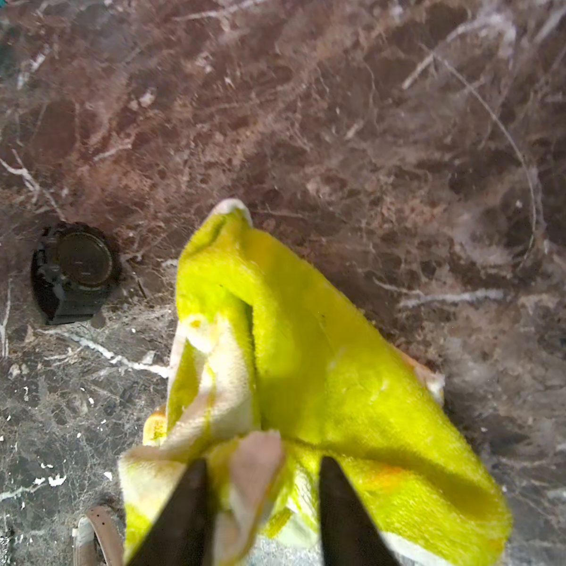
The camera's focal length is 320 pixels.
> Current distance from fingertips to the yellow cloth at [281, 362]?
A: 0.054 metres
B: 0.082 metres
A: 0.054 metres
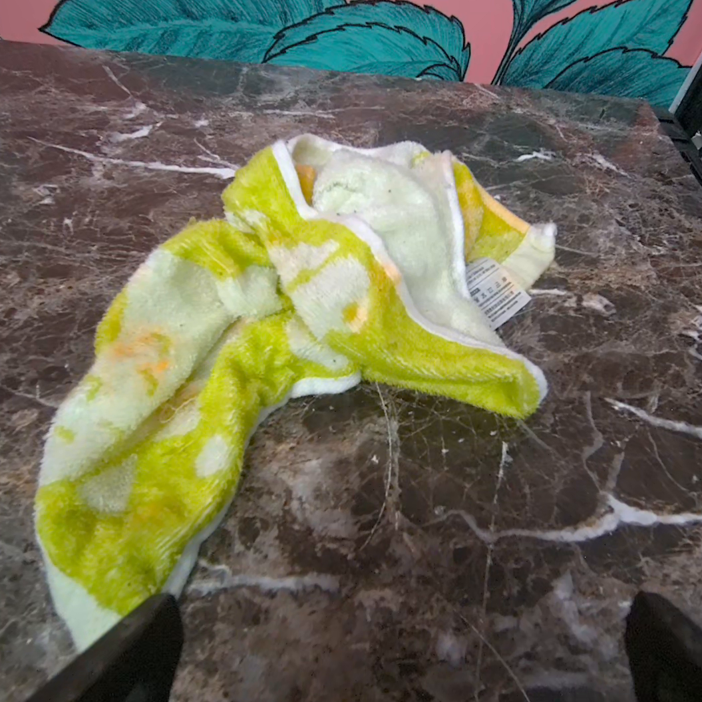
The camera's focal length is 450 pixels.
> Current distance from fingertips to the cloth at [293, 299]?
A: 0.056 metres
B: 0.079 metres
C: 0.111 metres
C: 0.111 metres
